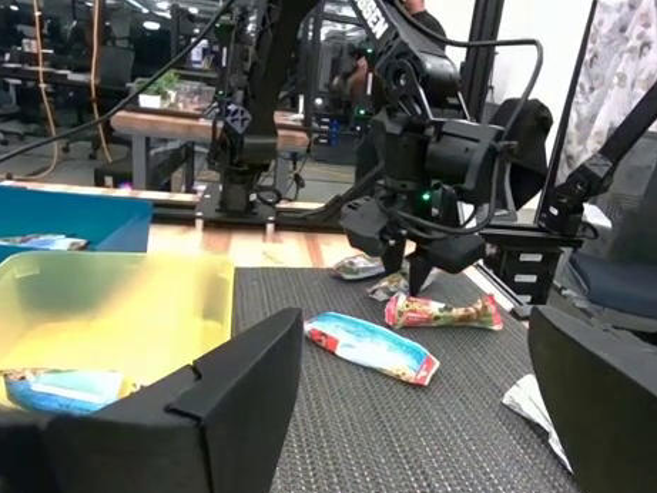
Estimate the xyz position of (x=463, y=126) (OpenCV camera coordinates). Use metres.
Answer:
(0.132, -0.117, 0.436)

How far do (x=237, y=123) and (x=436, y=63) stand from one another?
1.121ft

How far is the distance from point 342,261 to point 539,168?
7.276 ft

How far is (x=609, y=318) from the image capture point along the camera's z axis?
1.824m

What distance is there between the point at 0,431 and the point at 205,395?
3.1 cm

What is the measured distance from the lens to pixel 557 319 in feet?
0.295

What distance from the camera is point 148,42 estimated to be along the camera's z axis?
369.0 centimetres

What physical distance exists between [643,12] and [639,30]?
86 millimetres

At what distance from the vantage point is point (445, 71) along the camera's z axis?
17.78 inches

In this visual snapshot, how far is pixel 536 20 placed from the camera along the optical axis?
2.994 metres

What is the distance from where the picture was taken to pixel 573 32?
8.853 feet

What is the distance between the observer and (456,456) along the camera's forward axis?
32.8 centimetres

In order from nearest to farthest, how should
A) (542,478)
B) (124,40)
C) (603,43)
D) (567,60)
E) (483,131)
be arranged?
(542,478) → (483,131) → (603,43) → (567,60) → (124,40)

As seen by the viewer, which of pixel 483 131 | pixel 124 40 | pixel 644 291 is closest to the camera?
pixel 483 131

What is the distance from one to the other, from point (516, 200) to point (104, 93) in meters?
3.182

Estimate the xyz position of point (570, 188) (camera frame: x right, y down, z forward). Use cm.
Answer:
(45.1, -10.8, 81.5)

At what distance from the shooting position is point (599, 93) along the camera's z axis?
8.088ft

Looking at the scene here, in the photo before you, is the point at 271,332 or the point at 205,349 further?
the point at 205,349

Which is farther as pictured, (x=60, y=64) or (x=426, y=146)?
(x=60, y=64)

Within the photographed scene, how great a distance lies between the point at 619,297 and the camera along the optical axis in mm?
1650

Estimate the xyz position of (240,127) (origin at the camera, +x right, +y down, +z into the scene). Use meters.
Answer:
(-0.126, -0.173, 0.692)

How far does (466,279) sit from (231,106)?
0.429m

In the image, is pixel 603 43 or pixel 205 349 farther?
pixel 603 43
